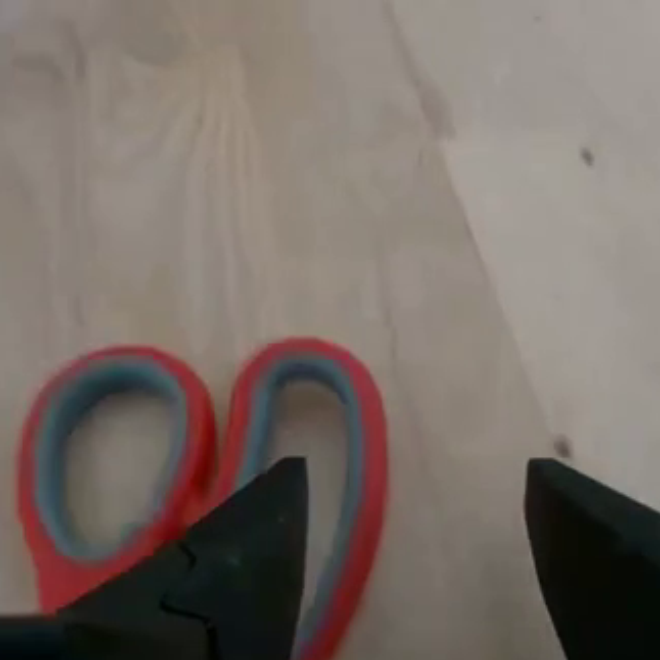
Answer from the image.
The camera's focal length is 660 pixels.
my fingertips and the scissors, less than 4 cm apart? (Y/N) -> N
